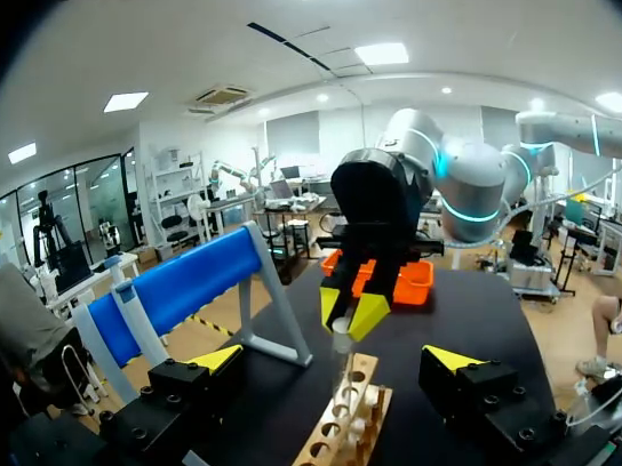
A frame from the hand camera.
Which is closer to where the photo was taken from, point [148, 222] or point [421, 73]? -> point [421, 73]
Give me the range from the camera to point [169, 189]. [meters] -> 4.17
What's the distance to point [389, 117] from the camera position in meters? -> 4.68
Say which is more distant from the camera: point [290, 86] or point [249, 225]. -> point [290, 86]
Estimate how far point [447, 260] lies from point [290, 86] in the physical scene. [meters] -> 3.71
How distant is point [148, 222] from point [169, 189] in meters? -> 0.77
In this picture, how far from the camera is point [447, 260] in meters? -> 2.47
